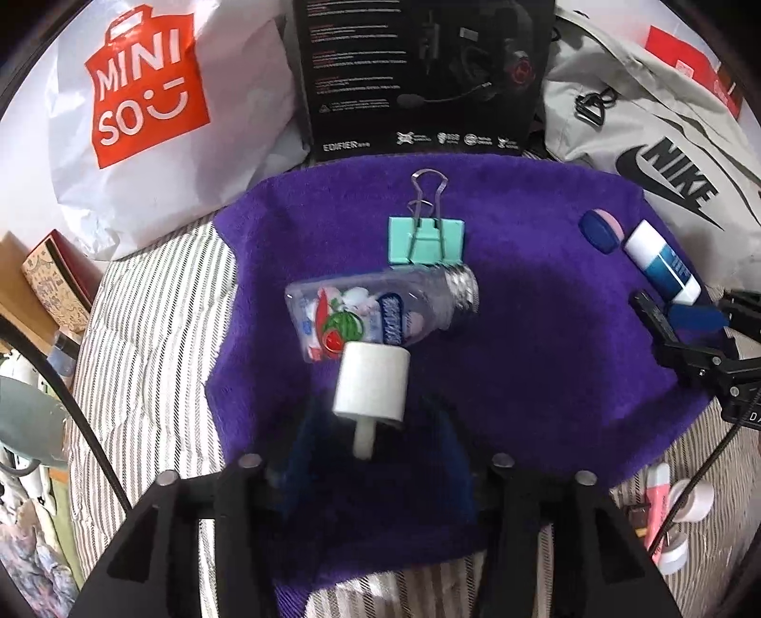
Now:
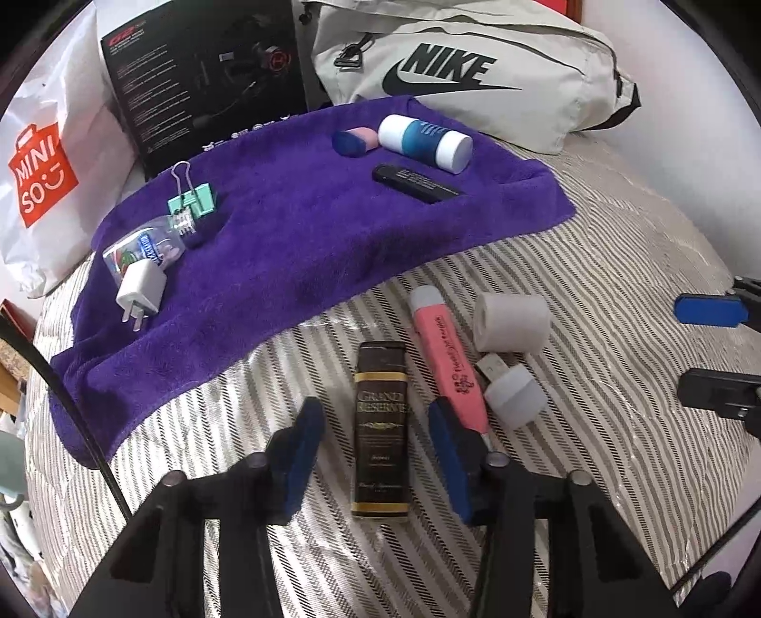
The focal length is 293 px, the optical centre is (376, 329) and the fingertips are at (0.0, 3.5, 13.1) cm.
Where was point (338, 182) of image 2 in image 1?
[601, 292]
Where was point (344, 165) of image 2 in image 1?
[594, 260]
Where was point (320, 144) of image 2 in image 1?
[560, 209]
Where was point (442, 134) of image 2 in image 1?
[687, 278]
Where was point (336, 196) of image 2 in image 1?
[606, 319]
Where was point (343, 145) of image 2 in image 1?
[596, 232]
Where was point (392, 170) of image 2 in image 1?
[649, 304]
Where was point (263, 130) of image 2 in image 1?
[508, 161]
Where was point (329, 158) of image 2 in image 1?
[578, 240]
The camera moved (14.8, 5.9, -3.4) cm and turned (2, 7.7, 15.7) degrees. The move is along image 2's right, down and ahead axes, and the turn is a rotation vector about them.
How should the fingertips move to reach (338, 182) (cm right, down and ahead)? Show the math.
In image 1: (601, 292)
Lens distortion: too large to triangulate
Depth by eye ≈ 20.8 cm
Right of the camera ≈ -2.9 cm
Down from the camera ≈ -11.6 cm
Offset = (right, down, depth) - fingertips = (-2.9, -11.6, 20.8) - (0.0, 3.5, 13.1) = (-2.9, -15.1, 7.7) cm
Is that point where the fingertips would close? no
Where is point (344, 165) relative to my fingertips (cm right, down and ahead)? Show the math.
In image 1: (594, 260)
Lens distortion: too large to triangulate
Depth by eye ≈ 22.2 cm
Right of the camera ≈ -2.7 cm
Down from the camera ≈ -14.2 cm
Offset = (right, down, depth) - fingertips = (-2.7, -14.2, 22.2) - (0.0, 3.5, 13.1) = (-2.7, -17.7, 9.1) cm
Is that point where the fingertips would close? no
